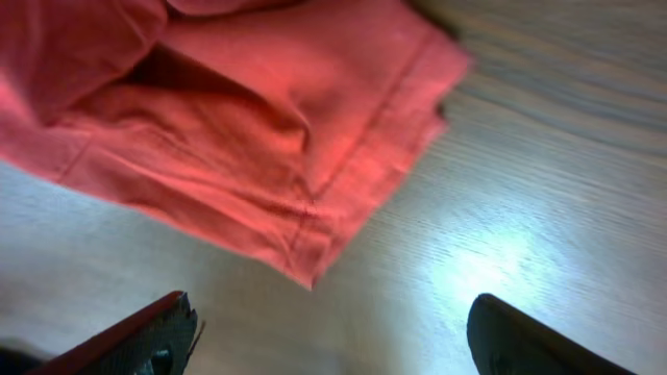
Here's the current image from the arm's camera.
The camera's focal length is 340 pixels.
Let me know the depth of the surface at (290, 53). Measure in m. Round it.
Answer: Its depth is about 0.14 metres.
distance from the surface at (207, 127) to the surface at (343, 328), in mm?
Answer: About 147 millimetres.
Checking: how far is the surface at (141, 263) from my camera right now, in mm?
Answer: The camera is 223 millimetres from the surface at (141, 263).
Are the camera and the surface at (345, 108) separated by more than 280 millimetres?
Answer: nope
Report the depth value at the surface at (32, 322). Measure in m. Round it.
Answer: I'd say 0.28 metres.
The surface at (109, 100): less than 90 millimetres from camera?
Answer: nope
